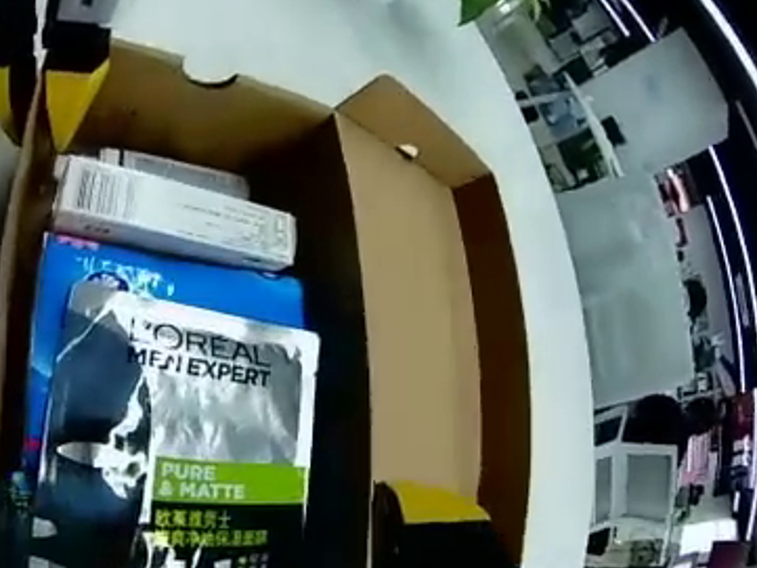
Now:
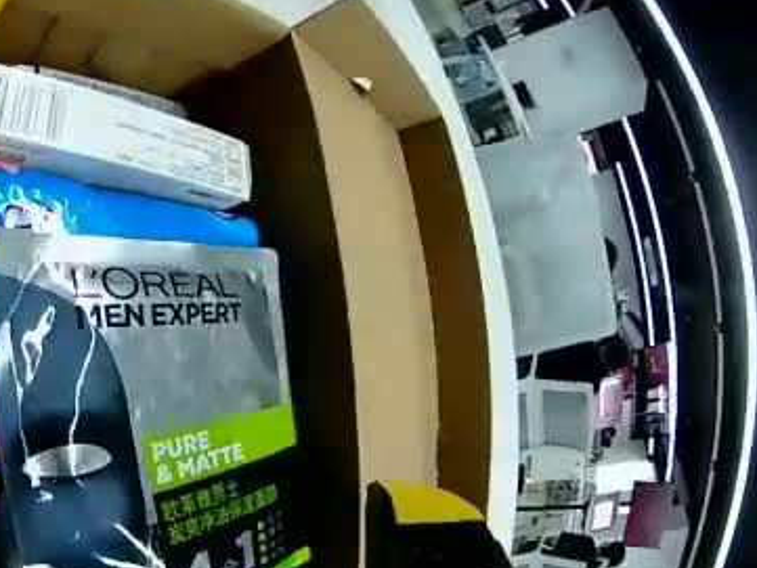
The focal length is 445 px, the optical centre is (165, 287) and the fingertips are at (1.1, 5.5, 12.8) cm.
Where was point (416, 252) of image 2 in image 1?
[463, 304]
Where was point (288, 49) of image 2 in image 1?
[330, 128]
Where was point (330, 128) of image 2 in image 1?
[366, 200]
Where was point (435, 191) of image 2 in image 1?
[486, 248]
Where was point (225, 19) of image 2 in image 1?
[273, 107]
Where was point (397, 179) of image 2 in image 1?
[446, 237]
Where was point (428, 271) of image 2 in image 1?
[477, 323]
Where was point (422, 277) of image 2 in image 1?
[469, 330]
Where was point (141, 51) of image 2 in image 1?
[206, 134]
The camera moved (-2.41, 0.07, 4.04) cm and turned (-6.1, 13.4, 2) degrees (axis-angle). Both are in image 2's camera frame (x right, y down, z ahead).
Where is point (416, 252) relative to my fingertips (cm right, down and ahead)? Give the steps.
In image 1: (463, 304)
Lens distortion: too large to triangulate
Depth by eye ≈ 25.4 cm
Right of the camera ≈ 16.2 cm
Down from the camera ≈ -2.3 cm
Offset = (right, down, depth) - fingertips = (16.2, -2.3, 25.4) - (1.1, 5.5, 12.8) = (15.1, -7.8, 12.6) cm
Is that point where the fingertips would close? no
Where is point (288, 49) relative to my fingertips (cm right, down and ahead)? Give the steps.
In image 1: (330, 128)
Lens distortion: large, but it mostly cancels out here
Without the rotation = (330, 128) rotated by (6.1, -13.4, -2) degrees = (217, 79)
Disparity in x = 217 - 288 = -71 px
Pixels from centre = 217 - 165 = 52 px
Depth = (focal length * move right - pixels from centre * move ahead) / disparity = (445 * (-2.41) - 52 * 4.04) / (-71) = (-1072.45 - 210.08) / (-71) = -1282.53 / (-71) = 18.1 cm
Right of the camera ≈ 5.7 cm
Down from the camera ≈ -11.2 cm
Offset = (right, down, depth) - fingertips = (5.7, -11.2, 18.1) - (1.1, 5.5, 12.8) = (4.6, -16.7, 5.3) cm
Is that point where the fingertips would close? no
